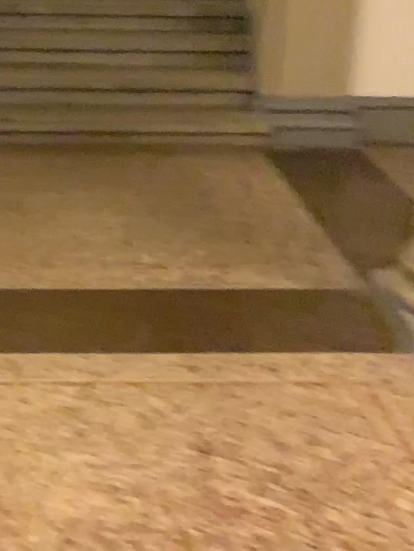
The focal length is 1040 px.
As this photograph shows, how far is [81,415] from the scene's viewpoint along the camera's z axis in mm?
2767

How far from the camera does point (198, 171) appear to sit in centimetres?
490

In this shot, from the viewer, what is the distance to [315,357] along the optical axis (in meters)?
3.17

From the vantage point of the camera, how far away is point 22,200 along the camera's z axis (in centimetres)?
442

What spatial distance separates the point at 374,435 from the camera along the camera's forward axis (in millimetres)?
2780

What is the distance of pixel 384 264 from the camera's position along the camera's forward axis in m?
3.81

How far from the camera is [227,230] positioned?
164 inches

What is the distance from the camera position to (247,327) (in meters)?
3.34

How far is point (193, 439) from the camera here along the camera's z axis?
269 centimetres
